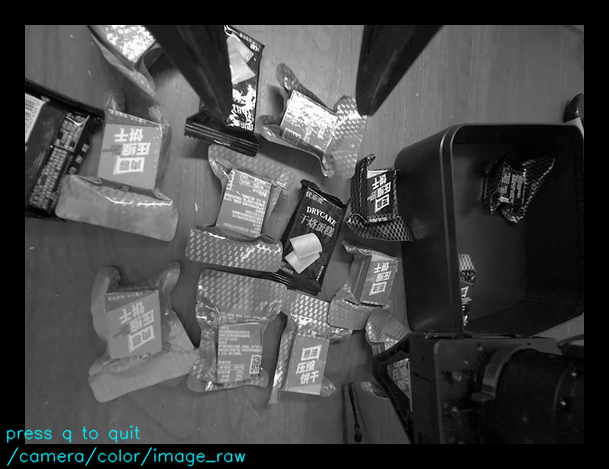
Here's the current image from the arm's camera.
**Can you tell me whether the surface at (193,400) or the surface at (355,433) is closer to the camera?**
The surface at (193,400).

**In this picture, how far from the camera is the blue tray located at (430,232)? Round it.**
23 cm.

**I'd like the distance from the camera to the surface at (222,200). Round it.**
18 cm.

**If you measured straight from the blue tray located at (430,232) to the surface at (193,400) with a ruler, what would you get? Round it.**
23 cm.

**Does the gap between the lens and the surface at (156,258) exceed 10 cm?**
Yes.

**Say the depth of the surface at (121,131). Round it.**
16 cm.

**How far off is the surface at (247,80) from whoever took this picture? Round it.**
19 cm.

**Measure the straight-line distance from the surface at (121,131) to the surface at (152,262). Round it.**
8 cm.

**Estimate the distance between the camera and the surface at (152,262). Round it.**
18 cm.

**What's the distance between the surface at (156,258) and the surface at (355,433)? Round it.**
22 cm.

